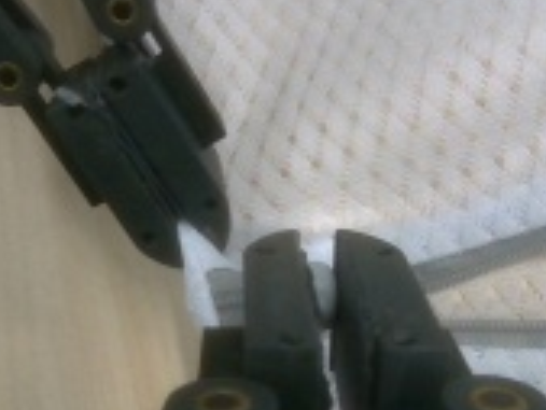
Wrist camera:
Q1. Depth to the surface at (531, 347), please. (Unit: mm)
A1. 145 millimetres

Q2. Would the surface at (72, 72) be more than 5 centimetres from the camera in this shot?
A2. yep

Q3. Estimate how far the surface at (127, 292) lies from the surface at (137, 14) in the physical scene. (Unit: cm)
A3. 6.5 centimetres

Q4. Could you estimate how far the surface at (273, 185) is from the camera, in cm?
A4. 16.0 centimetres

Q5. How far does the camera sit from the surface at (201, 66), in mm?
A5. 171 millimetres

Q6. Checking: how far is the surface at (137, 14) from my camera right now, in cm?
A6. 11.6 centimetres

